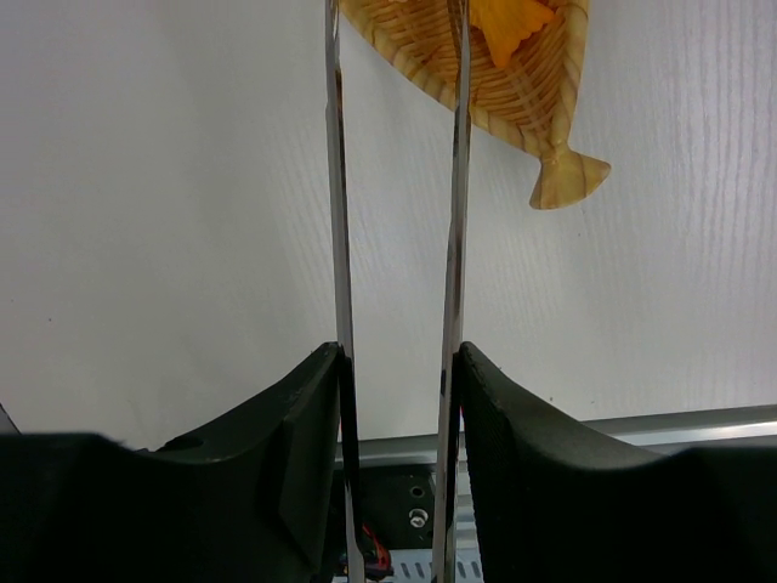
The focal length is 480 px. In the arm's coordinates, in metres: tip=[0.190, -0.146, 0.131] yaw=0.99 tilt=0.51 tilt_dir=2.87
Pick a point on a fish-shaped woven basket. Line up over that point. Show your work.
Fish-shaped woven basket: pixel (525, 102)
Going straight down, the gripper lands at: (437, 244)
Offset right in the picture ≈ 0.038 m
Offset up in the picture ≈ 0.073 m
Picture right, in the arm's axes = (cos(yaw), sin(yaw)) = (cos(0.99), sin(0.99)) = (0.549, 0.836)
Picture up, in the arm's axes = (-sin(yaw), cos(yaw)) = (-0.836, 0.549)
Move = offset right × picture right + offset up × picture up = 0.038 × (0.549, 0.836) + 0.073 × (-0.836, 0.549) = (-0.040, 0.072) m
Target = tip + move = (0.190, -0.146) + (-0.040, 0.072) = (0.150, -0.074) m
Length of the move = √((-0.040)² + 0.072²) = 0.082 m
Lined up before moving (within 0.02 m)? 0.082 ≥ 0.02, so no
